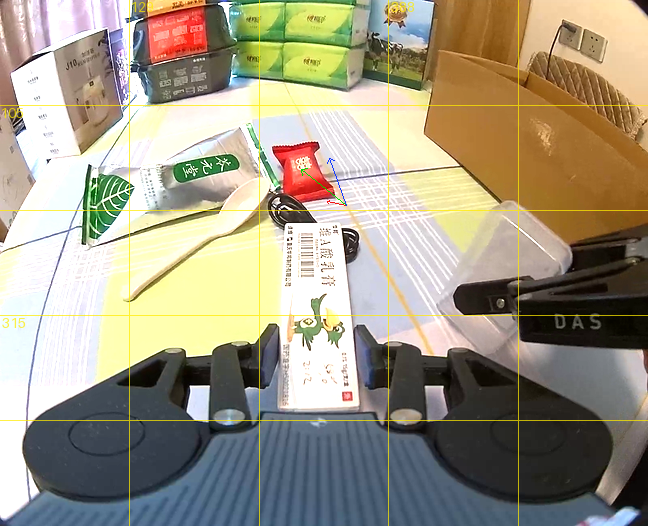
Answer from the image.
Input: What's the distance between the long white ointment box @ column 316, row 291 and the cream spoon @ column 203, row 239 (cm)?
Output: 12.1 centimetres
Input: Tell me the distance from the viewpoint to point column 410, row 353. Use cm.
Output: 9.4 centimetres
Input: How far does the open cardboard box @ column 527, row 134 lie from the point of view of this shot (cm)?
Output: 22.1 centimetres
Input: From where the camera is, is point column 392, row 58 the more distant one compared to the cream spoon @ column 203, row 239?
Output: Yes
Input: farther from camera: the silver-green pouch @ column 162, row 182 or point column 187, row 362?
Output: The silver-green pouch @ column 162, row 182
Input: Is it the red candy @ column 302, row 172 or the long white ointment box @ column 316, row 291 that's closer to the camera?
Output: The long white ointment box
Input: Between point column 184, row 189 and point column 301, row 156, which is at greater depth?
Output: Point column 301, row 156
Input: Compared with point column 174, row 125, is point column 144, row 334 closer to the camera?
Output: Yes
